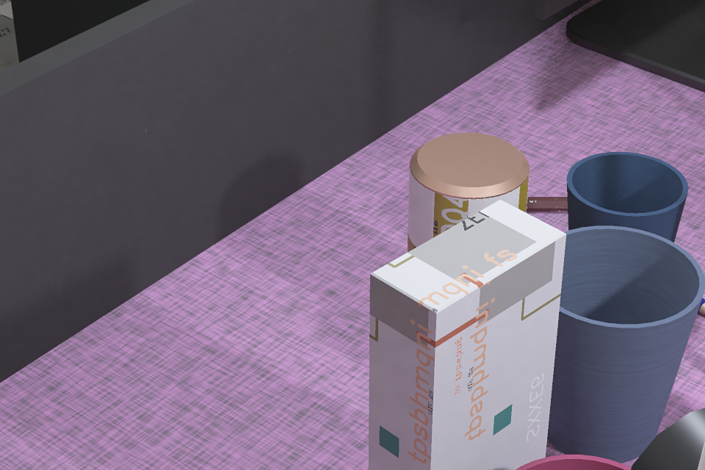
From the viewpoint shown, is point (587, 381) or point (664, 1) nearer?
point (587, 381)

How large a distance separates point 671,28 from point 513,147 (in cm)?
42.0

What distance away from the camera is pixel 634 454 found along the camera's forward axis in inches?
32.71

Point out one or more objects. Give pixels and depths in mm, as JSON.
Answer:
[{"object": "cup", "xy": [619, 360], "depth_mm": 777}]

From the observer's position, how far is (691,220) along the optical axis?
1024 mm

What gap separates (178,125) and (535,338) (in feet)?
0.995

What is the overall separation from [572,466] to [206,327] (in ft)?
0.933

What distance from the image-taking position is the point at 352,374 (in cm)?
89.3

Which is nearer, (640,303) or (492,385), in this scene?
(492,385)

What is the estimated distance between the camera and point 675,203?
0.863m

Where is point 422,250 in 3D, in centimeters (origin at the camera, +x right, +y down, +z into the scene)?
(3.1, 0.7, 69.0)

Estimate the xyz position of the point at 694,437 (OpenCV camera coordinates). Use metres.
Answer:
(0.124, 0.073, 0.564)

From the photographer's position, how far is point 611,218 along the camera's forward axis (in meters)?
0.858

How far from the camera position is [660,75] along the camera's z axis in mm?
1187

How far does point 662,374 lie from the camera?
793mm

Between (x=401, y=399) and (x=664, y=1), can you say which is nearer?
(x=401, y=399)

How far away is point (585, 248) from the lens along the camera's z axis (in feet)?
2.746

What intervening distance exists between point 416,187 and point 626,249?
0.386 feet
